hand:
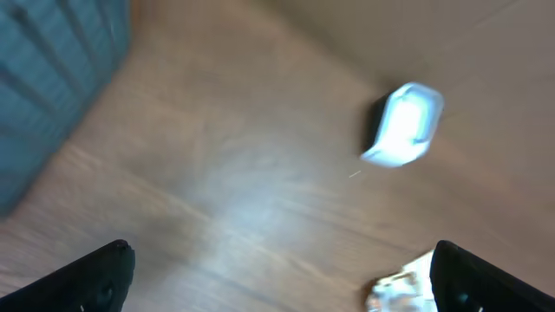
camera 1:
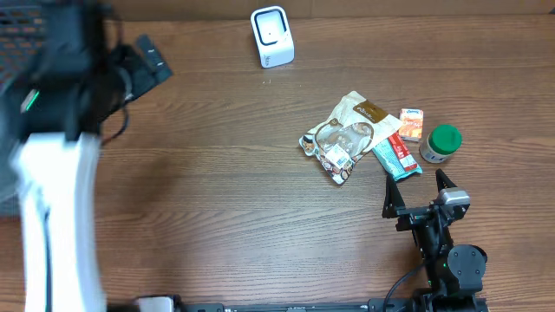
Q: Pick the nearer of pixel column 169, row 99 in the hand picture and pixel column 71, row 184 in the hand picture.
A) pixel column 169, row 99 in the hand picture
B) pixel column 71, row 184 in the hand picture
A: B)
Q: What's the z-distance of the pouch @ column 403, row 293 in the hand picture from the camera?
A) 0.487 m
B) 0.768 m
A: A)
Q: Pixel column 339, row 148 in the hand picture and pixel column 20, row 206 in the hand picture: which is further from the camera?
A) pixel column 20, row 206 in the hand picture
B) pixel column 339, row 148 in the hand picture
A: B)
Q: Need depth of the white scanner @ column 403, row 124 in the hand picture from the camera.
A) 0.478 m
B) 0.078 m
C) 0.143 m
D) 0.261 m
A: A)
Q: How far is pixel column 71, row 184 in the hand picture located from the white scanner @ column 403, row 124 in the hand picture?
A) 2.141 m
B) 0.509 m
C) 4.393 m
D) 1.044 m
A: B)
